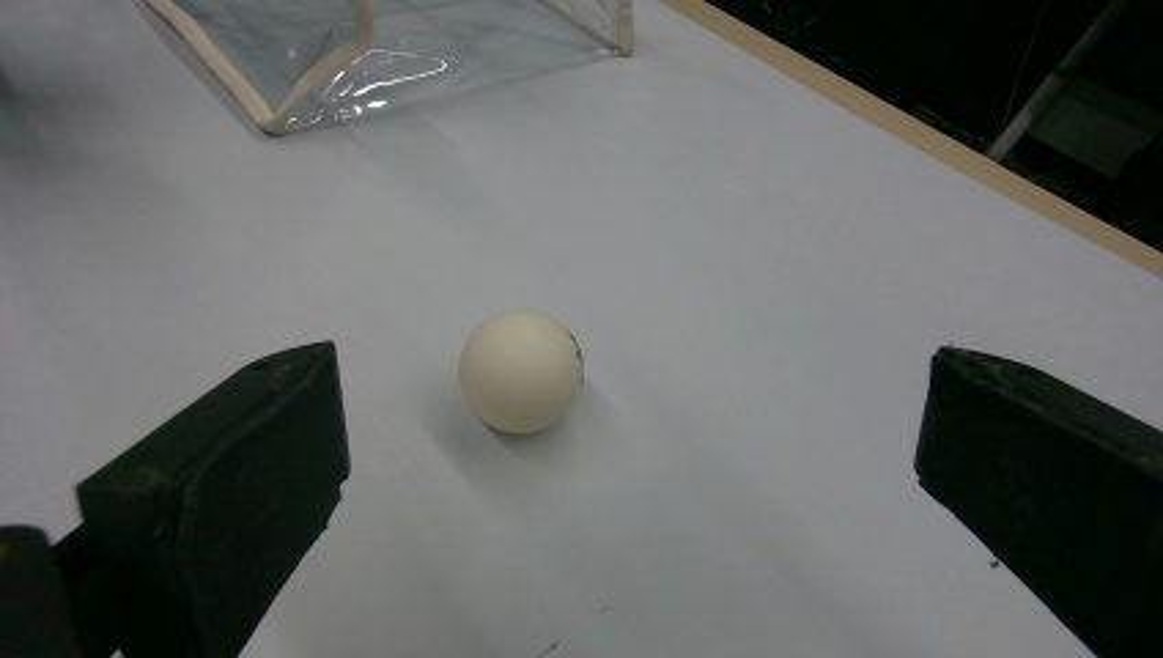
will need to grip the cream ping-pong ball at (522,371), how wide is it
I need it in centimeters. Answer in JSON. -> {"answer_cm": 3.8}
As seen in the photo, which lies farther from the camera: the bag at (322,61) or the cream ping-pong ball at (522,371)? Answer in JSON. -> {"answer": "bag"}
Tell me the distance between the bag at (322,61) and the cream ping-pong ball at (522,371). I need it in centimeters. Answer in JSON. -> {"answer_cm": 20.3}
